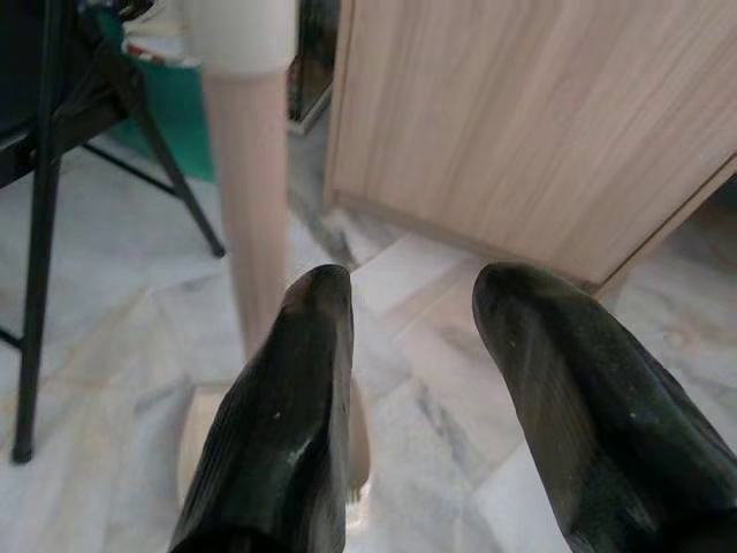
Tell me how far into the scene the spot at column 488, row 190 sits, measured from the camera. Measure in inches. 31.0 inches
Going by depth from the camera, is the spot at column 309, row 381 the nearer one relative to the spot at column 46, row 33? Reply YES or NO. YES
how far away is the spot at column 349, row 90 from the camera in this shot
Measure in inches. 28.7 inches
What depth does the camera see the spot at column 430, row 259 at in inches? 37.0 inches
